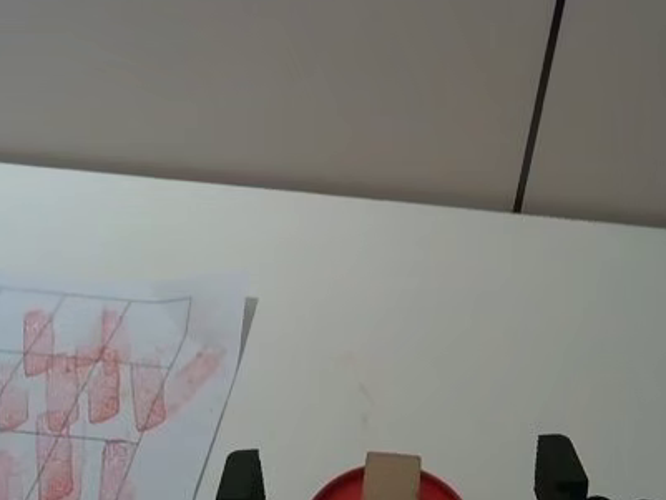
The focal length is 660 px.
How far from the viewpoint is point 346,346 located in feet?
1.010

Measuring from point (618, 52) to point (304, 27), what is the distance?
16.4 centimetres

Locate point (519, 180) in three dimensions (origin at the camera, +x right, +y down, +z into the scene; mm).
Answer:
(110, -41, 381)

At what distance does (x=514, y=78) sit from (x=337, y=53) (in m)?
0.095

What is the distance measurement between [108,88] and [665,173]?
32.3 cm

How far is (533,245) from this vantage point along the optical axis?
35.9cm

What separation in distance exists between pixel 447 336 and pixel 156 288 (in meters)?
0.147

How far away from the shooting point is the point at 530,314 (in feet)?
1.056

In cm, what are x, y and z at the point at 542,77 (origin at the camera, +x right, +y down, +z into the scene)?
(11.2, -9.2, 34.7)

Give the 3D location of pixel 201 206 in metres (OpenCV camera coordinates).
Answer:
(-0.075, -0.024, 0.386)

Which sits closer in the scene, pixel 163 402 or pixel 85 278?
pixel 163 402

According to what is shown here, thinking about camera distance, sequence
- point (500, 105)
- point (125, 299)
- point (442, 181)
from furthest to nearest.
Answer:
point (442, 181)
point (500, 105)
point (125, 299)

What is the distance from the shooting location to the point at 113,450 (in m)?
0.269

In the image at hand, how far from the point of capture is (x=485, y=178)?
1.257ft

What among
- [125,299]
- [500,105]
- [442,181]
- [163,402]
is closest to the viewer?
[163,402]

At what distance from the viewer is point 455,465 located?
10.33 inches

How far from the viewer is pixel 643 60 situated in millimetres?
332

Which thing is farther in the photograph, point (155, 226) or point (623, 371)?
point (155, 226)

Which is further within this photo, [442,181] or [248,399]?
[442,181]

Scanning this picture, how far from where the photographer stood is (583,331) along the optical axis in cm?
31.3

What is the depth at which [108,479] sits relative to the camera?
10.23 inches

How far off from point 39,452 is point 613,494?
0.769ft

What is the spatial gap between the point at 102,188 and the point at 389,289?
18.7 cm
